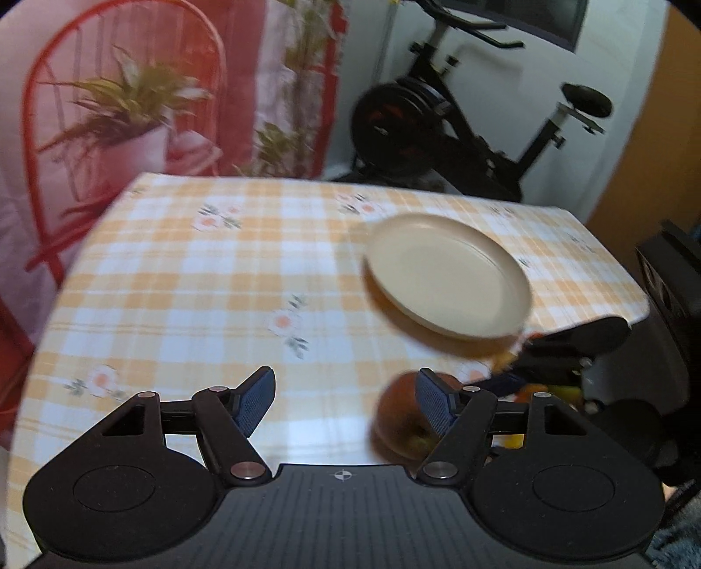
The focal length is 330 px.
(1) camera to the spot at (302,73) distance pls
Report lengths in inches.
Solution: About 28.2 inches
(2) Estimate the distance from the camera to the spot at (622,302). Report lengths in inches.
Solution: About 15.7 inches
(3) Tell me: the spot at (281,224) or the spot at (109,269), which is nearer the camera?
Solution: The spot at (109,269)
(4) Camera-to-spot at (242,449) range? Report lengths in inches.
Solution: About 2.7 inches
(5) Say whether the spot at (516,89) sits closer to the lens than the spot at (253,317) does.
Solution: No
